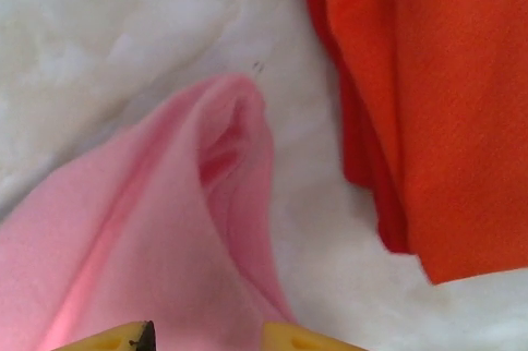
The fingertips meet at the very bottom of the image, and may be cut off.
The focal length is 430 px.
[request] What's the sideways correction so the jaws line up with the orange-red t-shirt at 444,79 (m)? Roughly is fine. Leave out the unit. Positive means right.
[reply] +0.06
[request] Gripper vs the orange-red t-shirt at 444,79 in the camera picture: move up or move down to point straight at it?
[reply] up
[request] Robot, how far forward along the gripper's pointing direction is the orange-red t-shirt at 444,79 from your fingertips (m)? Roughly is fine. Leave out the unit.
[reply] 0.04
